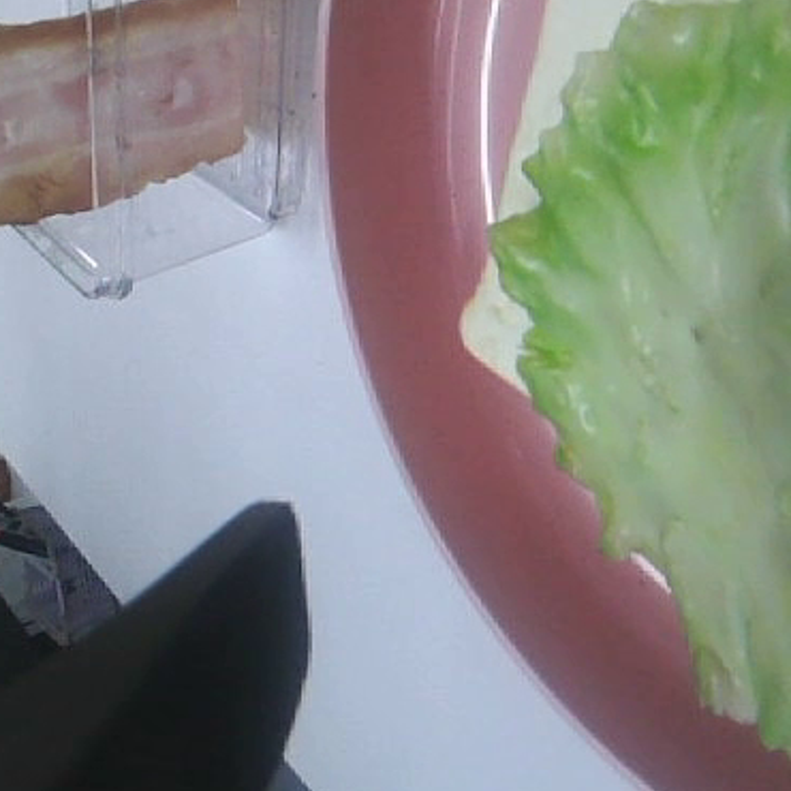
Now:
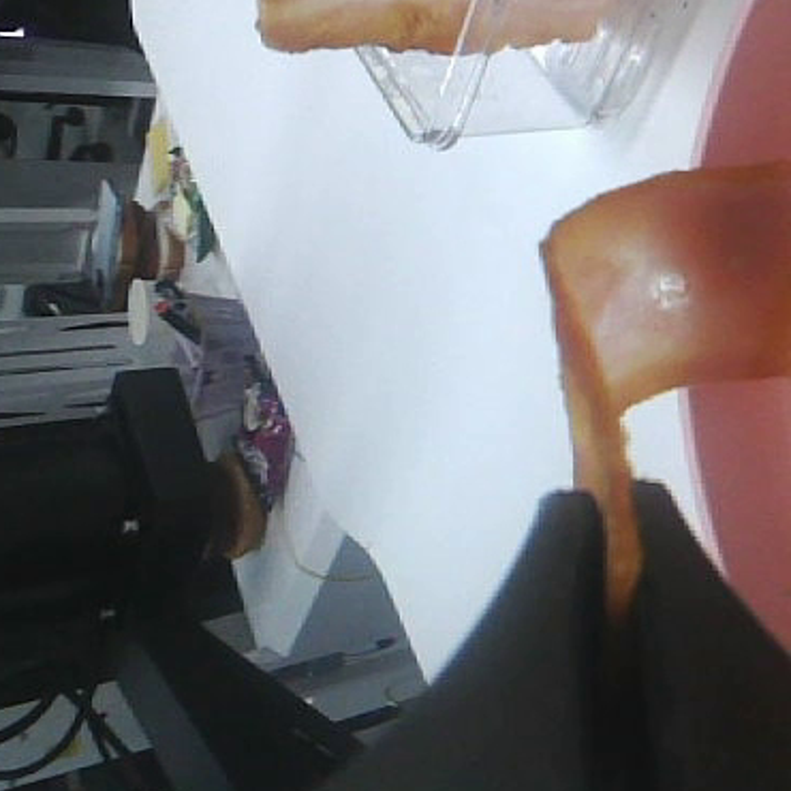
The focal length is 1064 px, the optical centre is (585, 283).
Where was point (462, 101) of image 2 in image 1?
[122, 248]
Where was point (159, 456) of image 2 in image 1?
[5, 687]
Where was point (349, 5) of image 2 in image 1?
out of view
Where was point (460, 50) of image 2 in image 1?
[99, 202]
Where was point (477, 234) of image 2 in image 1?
[219, 360]
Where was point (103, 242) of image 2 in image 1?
out of view
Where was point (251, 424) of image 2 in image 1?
hidden
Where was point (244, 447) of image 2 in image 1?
hidden
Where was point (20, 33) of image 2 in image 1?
out of view
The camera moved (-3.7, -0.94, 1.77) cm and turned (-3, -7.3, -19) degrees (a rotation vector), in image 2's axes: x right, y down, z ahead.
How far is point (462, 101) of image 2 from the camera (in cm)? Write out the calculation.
Same point in image 1: (122, 248)
Lens distortion: small
Without the rotation = (122, 248) rotated by (3, 7.3, 19) degrees = (314, 74)
Shift in x = 314 - 462 = -148 px
Pixels from centre = 314 - 585 = -271 px
Depth = (focal length * move right - pixels from centre * move ahead) / shift = (1064 * (-3.7) - (-271) * 1.77) / (-148) = (-3936.8 - (-479.67)) / (-148) = -3457.13 / (-148) = 23.4 cm
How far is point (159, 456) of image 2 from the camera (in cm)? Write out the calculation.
Same point in image 1: (5, 687)
Lens distortion: too large to triangulate
Depth: about 49.9 cm
